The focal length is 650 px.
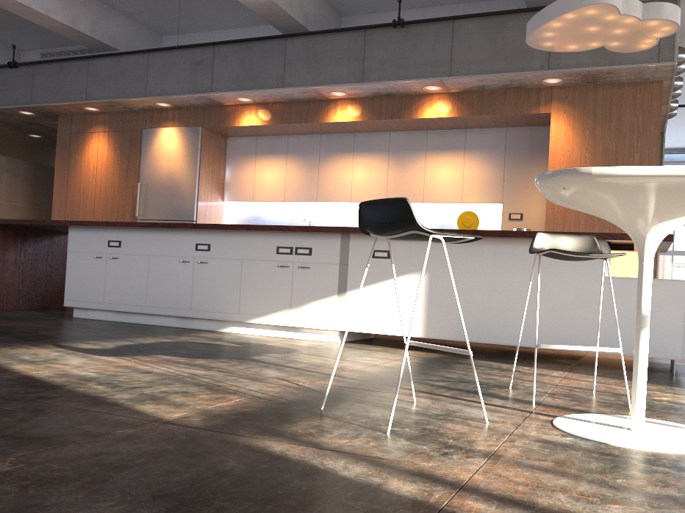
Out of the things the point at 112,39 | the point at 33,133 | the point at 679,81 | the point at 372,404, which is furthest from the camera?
the point at 33,133

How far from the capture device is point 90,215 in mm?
9435

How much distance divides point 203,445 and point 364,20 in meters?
7.45

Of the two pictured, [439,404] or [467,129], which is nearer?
[439,404]

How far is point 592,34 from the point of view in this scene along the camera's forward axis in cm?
528

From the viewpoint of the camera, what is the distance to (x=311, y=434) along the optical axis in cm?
213

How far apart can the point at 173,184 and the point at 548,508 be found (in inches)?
312

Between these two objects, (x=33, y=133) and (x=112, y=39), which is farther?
(x=33, y=133)

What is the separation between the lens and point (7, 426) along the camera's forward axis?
2062mm

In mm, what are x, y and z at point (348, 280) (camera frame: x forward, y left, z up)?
(5387, -47, -201)

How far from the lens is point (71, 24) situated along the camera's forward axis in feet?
27.3

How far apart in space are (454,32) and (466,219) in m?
2.03

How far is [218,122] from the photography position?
8.62 m

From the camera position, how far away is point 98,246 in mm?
6536

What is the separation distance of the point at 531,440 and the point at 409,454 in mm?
519

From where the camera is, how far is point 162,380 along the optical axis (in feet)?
10.1

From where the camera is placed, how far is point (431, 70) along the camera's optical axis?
6.91 metres

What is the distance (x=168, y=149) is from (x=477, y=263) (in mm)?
5347

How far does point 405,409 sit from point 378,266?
8.82ft

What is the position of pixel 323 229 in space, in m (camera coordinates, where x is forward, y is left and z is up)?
(5.38, 0.16, 0.22)

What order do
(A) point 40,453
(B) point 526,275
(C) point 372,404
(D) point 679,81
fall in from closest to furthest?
(A) point 40,453, (C) point 372,404, (B) point 526,275, (D) point 679,81

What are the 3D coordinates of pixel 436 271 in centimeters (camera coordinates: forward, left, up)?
(507, -74, -12)

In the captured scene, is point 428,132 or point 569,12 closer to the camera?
point 569,12
